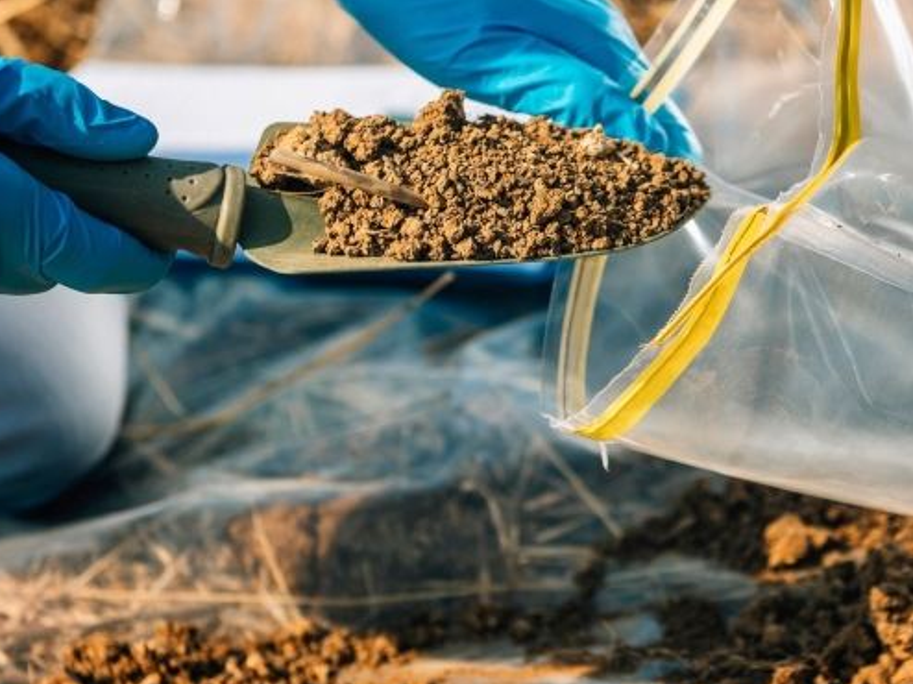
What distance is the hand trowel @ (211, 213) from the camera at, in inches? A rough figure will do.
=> 34 in.
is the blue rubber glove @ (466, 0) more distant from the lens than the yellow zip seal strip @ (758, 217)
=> Yes.
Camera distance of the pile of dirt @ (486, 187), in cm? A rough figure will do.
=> 88 cm.
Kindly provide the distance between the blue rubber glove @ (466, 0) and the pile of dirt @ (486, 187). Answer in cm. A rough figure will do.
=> 16 cm.
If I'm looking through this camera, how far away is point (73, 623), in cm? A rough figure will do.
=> 102 cm.
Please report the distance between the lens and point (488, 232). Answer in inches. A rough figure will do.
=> 34 in.
